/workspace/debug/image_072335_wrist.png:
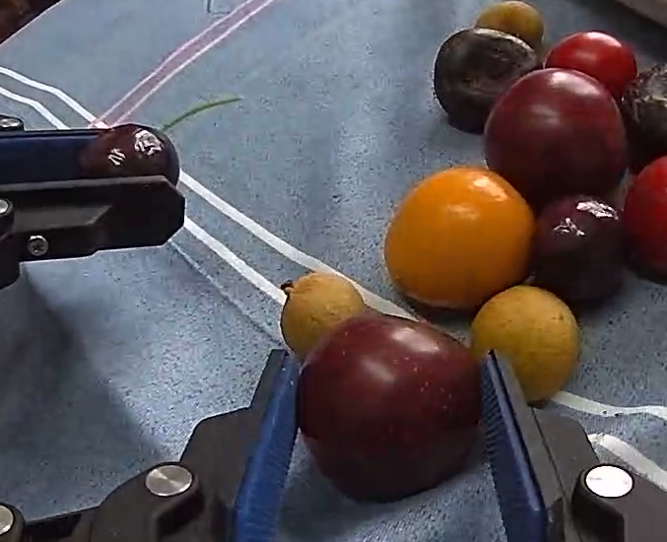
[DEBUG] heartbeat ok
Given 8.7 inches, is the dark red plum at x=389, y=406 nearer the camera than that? yes
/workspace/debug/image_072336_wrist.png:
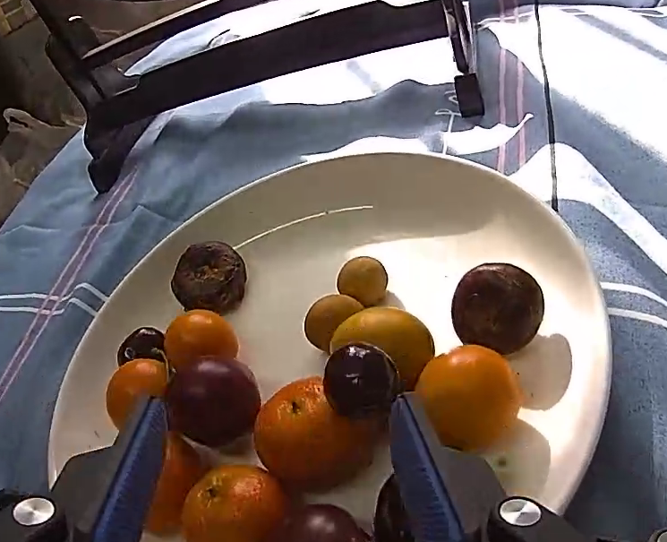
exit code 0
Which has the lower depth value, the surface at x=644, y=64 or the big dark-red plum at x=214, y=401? big dark-red plum at x=214, y=401
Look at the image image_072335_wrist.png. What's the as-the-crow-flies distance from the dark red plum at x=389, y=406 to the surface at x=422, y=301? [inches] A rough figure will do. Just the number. 2
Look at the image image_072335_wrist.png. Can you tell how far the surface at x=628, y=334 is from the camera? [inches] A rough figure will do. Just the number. 5
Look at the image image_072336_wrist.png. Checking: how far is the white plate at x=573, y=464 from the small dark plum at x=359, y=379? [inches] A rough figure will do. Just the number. 3
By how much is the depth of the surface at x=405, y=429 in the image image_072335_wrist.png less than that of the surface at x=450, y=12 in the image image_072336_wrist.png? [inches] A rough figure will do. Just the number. 9
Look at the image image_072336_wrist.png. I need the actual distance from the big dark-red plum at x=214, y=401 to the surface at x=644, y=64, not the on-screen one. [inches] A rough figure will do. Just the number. 14
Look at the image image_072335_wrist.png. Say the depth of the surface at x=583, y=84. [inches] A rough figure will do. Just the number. 6
